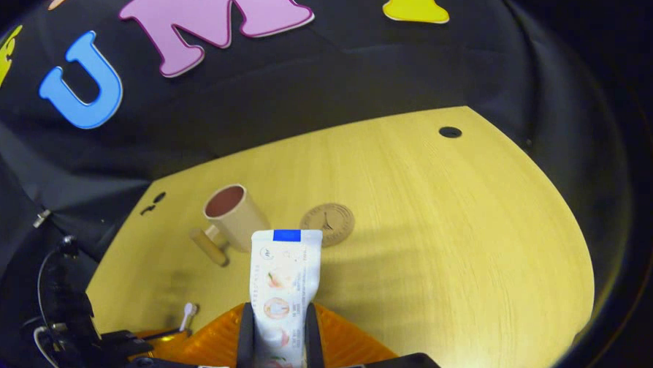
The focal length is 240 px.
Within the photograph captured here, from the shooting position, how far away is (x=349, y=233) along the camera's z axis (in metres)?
0.34

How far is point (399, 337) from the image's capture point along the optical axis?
0.647 feet

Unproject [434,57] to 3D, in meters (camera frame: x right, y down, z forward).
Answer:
(0.283, -0.349, 0.447)

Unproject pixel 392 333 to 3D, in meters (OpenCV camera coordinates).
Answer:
(0.085, 0.180, 0.204)

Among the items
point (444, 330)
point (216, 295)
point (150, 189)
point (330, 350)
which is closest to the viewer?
point (330, 350)

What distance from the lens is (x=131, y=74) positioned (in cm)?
35.3

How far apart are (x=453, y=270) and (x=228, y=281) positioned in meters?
0.33

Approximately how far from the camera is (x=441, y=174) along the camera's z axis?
1.244 feet

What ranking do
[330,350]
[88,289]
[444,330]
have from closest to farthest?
[330,350]
[444,330]
[88,289]

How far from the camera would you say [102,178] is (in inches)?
22.30

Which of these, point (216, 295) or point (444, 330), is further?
point (216, 295)

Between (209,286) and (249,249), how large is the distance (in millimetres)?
101

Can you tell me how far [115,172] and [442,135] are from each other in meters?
0.99

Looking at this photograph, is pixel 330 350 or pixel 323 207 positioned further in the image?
pixel 323 207

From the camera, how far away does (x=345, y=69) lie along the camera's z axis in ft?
1.55

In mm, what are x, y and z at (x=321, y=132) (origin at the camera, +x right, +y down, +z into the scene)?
(-8, -156, 613)

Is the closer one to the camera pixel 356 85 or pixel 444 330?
pixel 444 330

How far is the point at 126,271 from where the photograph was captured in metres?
0.38

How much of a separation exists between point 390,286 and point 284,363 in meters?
0.19

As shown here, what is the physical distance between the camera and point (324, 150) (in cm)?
53.8

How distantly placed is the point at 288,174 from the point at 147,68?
0.45 meters

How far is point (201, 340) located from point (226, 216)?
0.24 metres

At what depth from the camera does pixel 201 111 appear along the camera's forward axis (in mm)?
502
